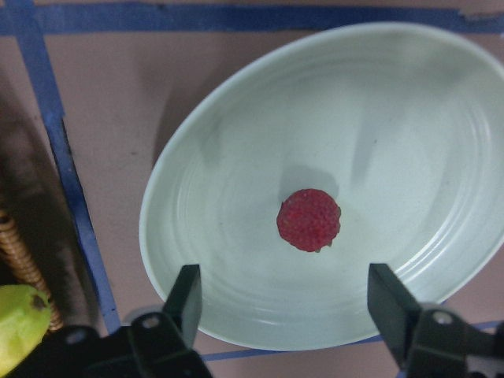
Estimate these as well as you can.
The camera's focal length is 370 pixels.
Q1. Which half of a mirrored copy of this photo contains the part of the plate at (380, 116), right or left?
(A) right
(B) left
A1. (B)

Q2. With pixel x increasing to the right, is the plate at (380, 116)'s x-coordinate minus the image centre's x positive or negative?
(A) positive
(B) negative
A2. (A)

